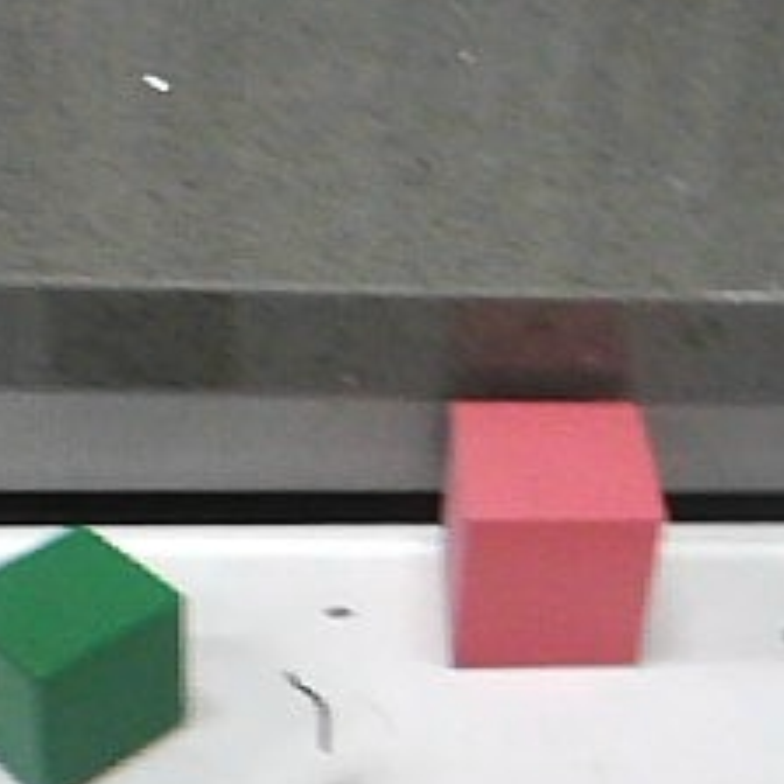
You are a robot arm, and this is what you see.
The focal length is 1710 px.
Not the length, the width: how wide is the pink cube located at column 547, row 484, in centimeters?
around 6.2 centimeters
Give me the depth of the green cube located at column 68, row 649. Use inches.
around 18.1 inches
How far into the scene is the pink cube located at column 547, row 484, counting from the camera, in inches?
around 20.3 inches
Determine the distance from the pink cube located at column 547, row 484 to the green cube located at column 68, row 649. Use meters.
around 0.147 meters
